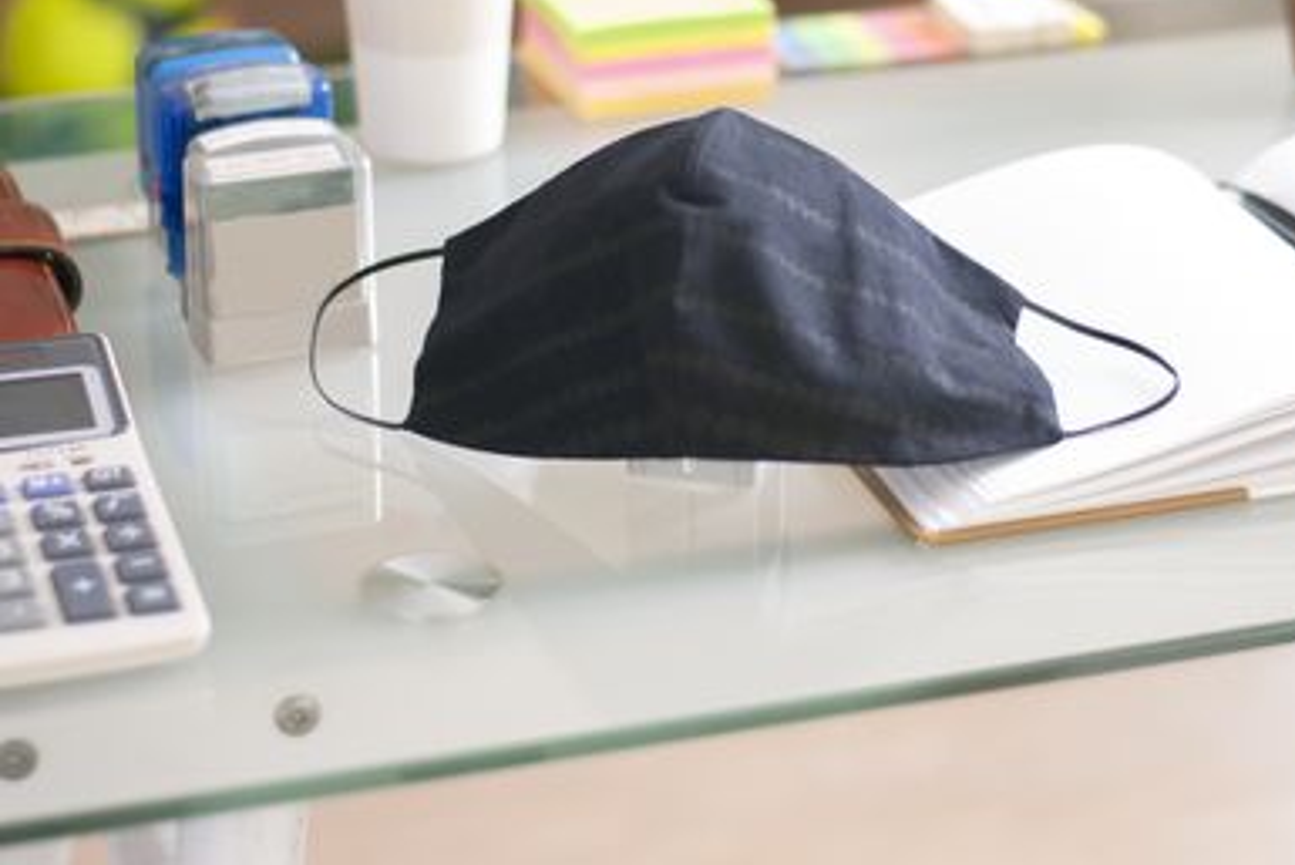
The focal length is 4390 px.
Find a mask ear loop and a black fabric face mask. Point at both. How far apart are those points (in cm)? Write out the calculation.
Mask ear loop: at (321, 318), depth ≈ 134.7 cm
Black fabric face mask: at (721, 321), depth ≈ 124.2 cm
Difference across the image ≈ 12.7 cm
Depth difference = 134.7 − 124.2 = 10.5 cm
Total distance = √(difference across the image² + depth difference²) = √(12.7² + 10.5²) = 16.5 cm
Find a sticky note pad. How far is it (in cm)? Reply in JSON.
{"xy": [647, 1], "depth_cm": 157.6}
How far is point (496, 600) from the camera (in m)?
1.22
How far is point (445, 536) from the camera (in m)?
1.25
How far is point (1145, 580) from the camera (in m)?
1.23
